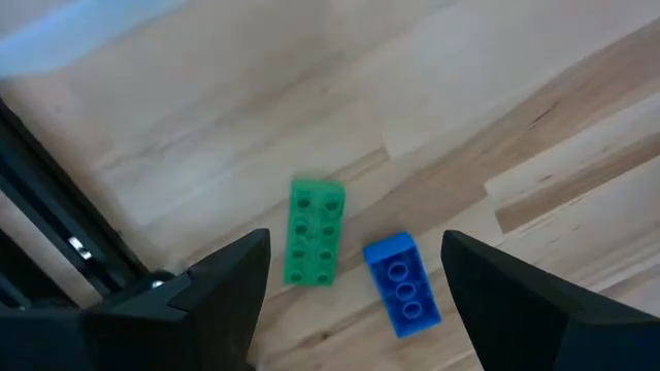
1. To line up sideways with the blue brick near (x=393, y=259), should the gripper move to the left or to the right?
right
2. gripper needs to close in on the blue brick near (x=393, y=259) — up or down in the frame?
down
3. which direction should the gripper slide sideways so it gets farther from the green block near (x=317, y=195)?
right
